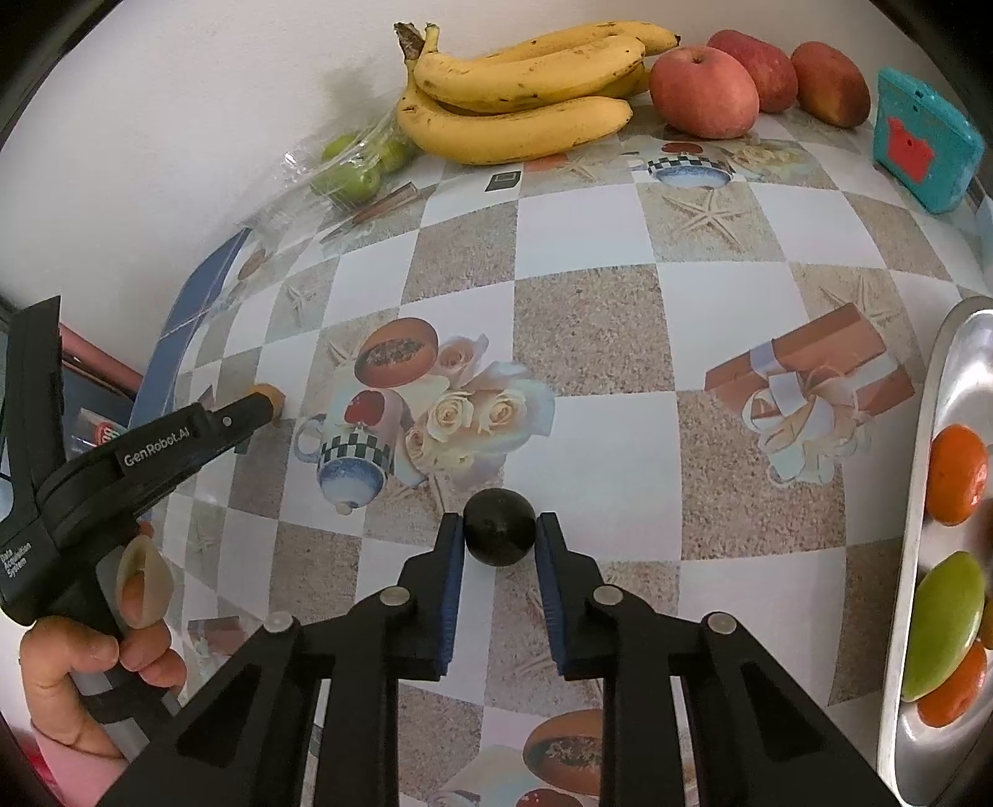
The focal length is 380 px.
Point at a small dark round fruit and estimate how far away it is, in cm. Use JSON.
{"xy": [498, 519], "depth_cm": 11.6}
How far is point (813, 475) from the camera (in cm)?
9.9
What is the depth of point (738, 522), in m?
0.107
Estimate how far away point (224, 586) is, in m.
0.189
